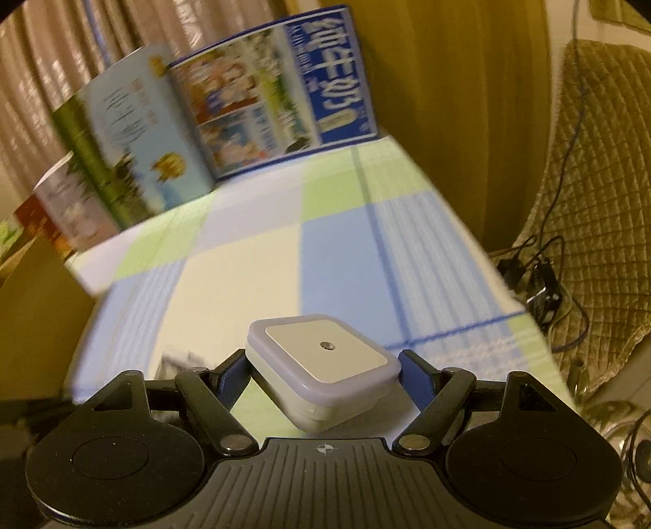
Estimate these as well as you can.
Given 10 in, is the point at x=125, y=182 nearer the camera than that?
No.
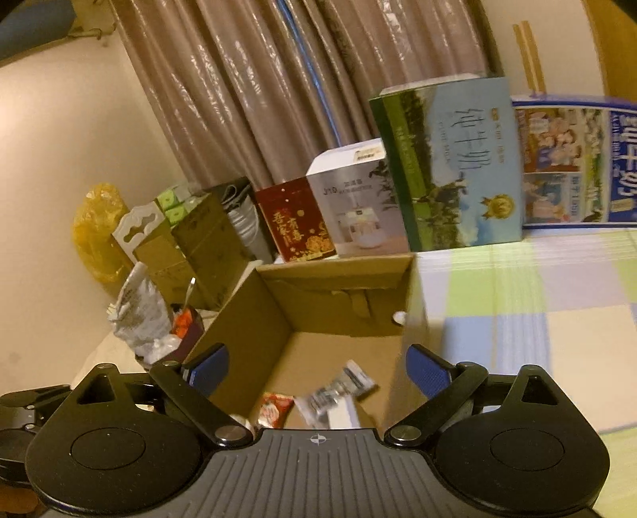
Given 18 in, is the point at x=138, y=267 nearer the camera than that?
No.
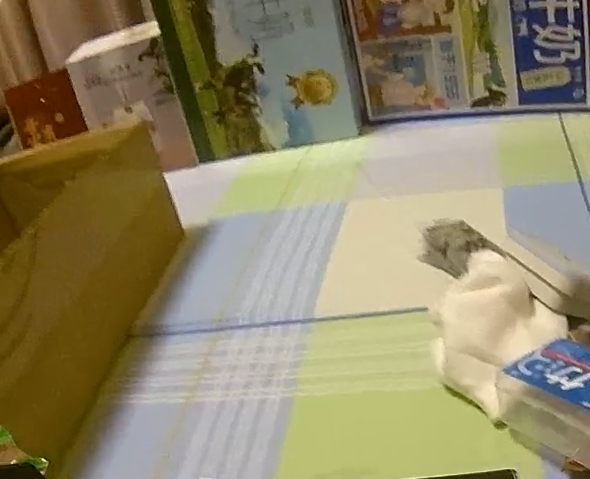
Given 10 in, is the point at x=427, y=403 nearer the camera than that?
No.
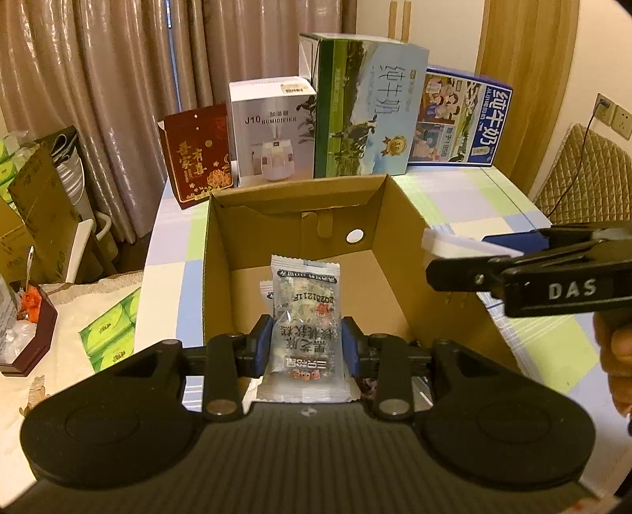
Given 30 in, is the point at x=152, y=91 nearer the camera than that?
No.
